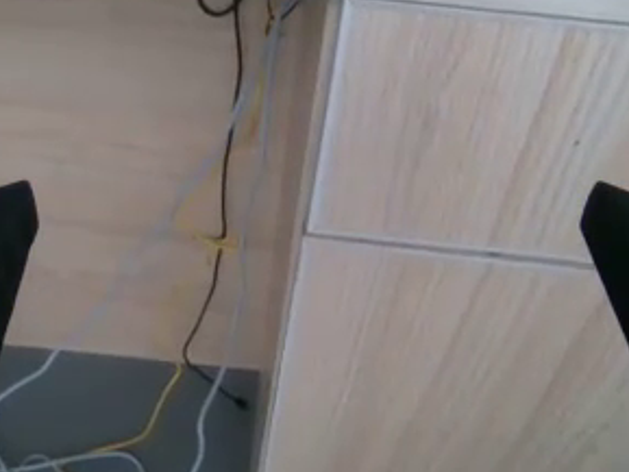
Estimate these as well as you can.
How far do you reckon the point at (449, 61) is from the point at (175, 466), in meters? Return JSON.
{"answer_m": 0.979}
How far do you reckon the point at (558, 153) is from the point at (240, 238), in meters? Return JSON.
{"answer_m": 0.739}
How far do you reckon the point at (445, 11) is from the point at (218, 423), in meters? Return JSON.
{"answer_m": 1.004}
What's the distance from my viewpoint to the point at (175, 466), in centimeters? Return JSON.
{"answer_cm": 111.6}
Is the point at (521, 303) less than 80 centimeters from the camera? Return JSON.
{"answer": true}
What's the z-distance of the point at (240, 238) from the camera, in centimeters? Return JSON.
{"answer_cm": 101.3}
